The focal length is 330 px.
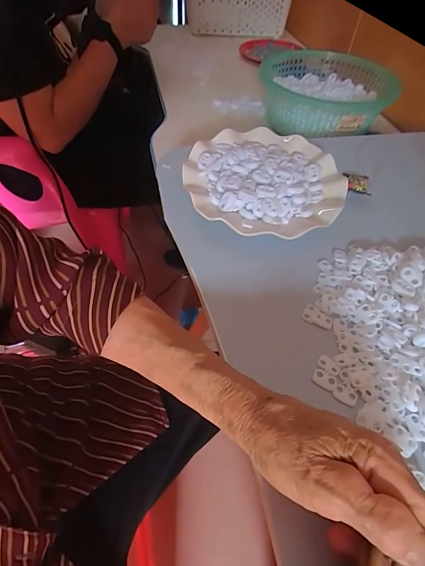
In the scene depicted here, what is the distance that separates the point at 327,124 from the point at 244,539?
85.4cm

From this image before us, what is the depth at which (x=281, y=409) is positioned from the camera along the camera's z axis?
0.629ft

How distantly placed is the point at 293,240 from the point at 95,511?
0.34 metres

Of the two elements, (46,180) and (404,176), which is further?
(46,180)

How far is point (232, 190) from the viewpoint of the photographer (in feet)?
1.16

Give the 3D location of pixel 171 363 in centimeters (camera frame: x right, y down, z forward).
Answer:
(-2.9, 5.8, 23.7)

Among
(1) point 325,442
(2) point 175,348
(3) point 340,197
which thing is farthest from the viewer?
(3) point 340,197

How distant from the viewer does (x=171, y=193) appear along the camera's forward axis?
0.38 m

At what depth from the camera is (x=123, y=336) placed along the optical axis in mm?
254

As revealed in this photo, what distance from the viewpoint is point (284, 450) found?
6.88 inches

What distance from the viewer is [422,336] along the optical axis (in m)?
0.28

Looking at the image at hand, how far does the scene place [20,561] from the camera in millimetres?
237

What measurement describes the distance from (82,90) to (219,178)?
0.68 m

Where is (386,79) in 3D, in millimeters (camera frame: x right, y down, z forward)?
(291, -341, 556)

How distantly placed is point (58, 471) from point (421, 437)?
0.32 meters

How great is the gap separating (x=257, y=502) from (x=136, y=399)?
53.2 centimetres

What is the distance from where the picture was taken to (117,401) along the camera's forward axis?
1.348 feet

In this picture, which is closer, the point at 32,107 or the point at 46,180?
the point at 46,180

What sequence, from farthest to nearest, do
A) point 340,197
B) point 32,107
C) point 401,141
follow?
point 32,107 > point 401,141 > point 340,197

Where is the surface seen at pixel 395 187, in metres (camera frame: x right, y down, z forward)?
(0.234, -0.123, 0.427)

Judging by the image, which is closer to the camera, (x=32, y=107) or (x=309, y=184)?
(x=309, y=184)

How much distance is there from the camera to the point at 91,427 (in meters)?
0.38

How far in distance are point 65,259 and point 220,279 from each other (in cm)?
14.0
